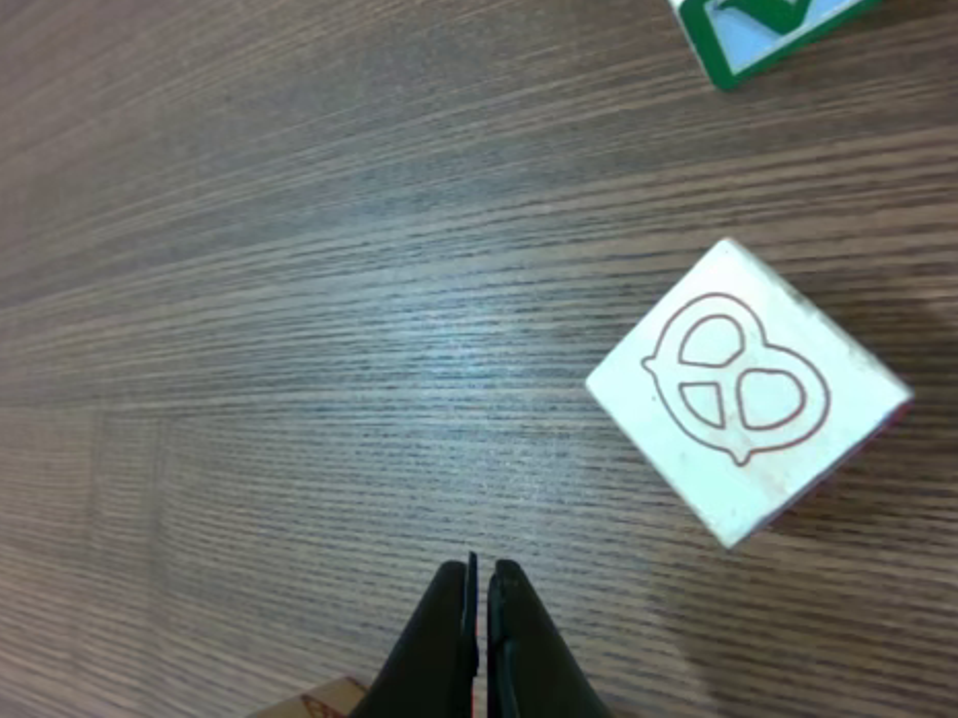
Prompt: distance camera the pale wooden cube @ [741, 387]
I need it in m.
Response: 0.087 metres

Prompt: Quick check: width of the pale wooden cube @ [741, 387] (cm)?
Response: 3.0 centimetres

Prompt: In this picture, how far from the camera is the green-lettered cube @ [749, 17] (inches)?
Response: 4.2 inches

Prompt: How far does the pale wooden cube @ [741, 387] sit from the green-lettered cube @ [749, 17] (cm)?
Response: 6.3 centimetres

